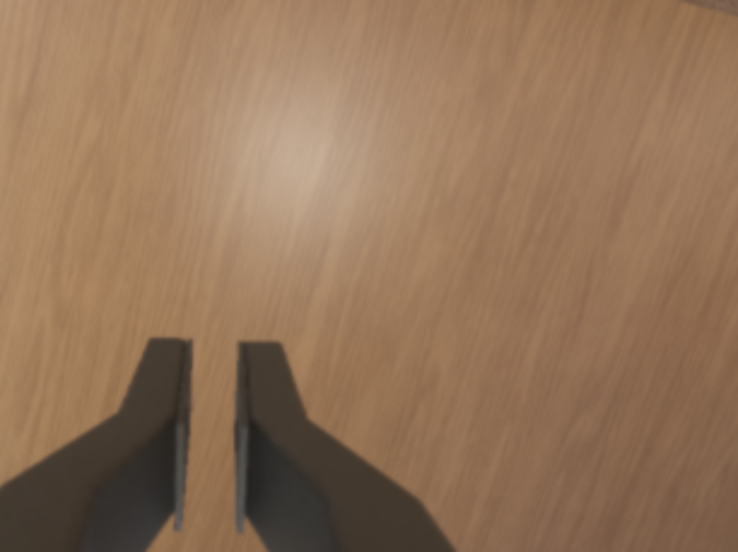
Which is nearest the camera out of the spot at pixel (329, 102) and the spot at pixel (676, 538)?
the spot at pixel (329, 102)
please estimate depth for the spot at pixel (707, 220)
approx. 41.6 in
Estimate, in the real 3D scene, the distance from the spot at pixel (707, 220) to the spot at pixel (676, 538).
approx. 14.5 in
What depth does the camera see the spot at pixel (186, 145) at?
approx. 37.9 in
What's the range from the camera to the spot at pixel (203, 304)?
approx. 39.9 in
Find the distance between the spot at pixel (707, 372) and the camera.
approx. 43.6 in
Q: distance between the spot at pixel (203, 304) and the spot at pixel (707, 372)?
approx. 21.5 in
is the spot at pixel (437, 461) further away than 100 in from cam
no
